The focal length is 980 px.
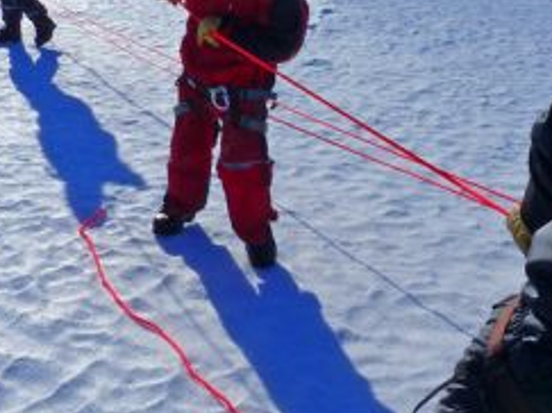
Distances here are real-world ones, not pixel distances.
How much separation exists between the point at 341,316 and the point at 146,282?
0.91 m

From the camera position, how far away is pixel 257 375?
3.73 m

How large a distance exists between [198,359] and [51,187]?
230 centimetres

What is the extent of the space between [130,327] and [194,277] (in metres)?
0.54

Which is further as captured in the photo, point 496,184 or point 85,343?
point 496,184

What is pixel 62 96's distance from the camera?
8097 millimetres

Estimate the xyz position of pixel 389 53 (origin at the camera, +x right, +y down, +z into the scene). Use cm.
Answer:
(124, -167, 1049)

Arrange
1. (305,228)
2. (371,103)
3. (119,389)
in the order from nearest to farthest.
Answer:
(119,389), (305,228), (371,103)

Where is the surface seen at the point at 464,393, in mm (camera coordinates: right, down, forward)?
(401, 397, 2082)

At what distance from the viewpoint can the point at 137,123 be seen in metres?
7.31

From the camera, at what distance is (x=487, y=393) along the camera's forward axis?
2.02 metres

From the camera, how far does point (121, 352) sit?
3.88m

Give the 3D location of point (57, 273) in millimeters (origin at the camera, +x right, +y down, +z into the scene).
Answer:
(-994, 302, 4589)

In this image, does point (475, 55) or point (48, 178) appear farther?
point (475, 55)

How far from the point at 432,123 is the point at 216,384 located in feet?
14.2

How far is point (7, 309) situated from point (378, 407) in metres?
1.65

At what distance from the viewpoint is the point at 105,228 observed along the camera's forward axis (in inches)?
203

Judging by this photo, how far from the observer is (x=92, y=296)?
172 inches

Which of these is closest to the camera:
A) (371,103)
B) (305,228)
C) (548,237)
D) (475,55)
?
(548,237)

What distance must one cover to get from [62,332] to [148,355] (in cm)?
40

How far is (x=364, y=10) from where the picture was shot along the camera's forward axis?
13814 millimetres

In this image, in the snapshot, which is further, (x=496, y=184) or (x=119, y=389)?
(x=496, y=184)

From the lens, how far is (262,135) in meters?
4.42
